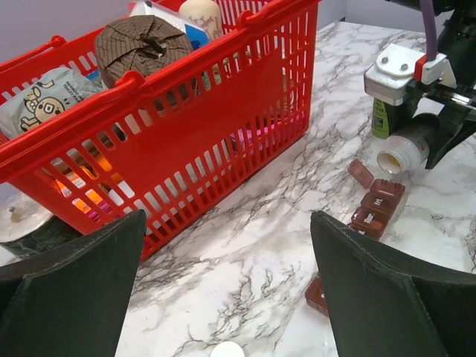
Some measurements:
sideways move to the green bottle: 23 cm right
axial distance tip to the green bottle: 29 cm
